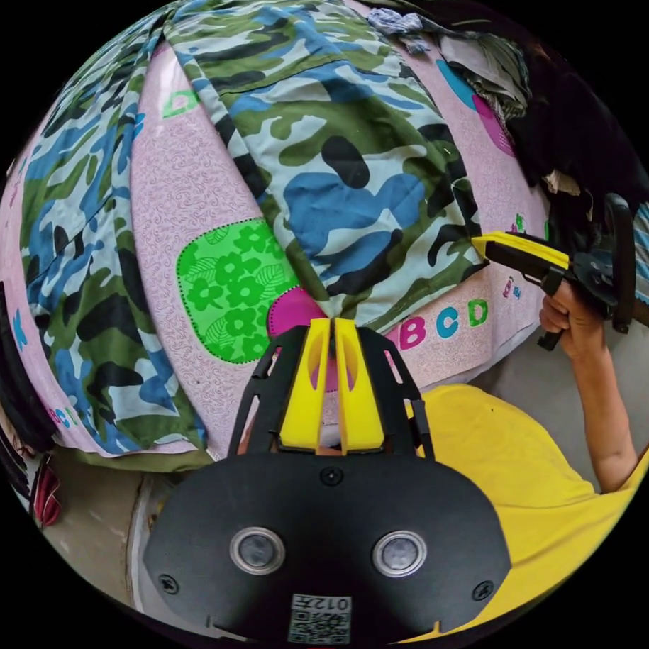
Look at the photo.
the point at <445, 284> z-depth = 19.2 centimeters
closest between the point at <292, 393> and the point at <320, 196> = the point at <292, 393>
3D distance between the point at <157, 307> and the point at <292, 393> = 14.5 centimeters
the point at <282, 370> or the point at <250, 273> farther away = the point at <250, 273>
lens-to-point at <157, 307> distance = 13.2 centimeters
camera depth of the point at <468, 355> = 24.5 centimeters
